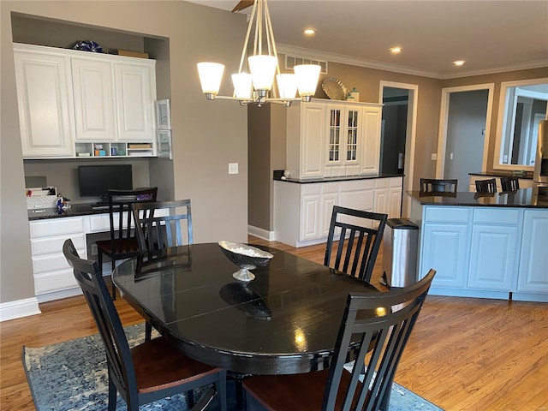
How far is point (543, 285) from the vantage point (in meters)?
3.53

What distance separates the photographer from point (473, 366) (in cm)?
254

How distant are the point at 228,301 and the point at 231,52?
119 inches

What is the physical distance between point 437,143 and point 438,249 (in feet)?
14.9

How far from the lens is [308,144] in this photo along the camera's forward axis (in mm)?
5312

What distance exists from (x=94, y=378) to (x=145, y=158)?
250 cm

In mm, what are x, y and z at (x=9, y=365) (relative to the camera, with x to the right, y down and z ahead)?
(-1699, 1027, 2512)

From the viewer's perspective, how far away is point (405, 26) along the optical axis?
14.0ft

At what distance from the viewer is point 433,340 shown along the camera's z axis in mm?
2889

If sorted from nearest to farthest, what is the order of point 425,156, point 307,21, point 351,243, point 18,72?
1. point 351,243
2. point 18,72
3. point 307,21
4. point 425,156

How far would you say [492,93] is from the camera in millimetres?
6766

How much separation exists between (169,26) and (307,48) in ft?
7.66

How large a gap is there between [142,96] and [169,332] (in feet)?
9.95

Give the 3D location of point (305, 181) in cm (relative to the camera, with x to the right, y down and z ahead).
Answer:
(42, -33, 530)

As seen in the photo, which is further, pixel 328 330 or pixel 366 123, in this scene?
pixel 366 123

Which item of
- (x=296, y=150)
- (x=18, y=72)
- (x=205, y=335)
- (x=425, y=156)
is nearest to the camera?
(x=205, y=335)

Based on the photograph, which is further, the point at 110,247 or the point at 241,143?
the point at 241,143

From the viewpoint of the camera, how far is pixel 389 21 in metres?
4.12

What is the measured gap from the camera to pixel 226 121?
4059 millimetres

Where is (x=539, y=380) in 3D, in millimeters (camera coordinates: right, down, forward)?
(1638, 1079, 2406)

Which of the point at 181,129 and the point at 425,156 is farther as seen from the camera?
the point at 425,156

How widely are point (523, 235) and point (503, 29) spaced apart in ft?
8.07

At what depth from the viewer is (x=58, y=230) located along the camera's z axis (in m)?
3.36
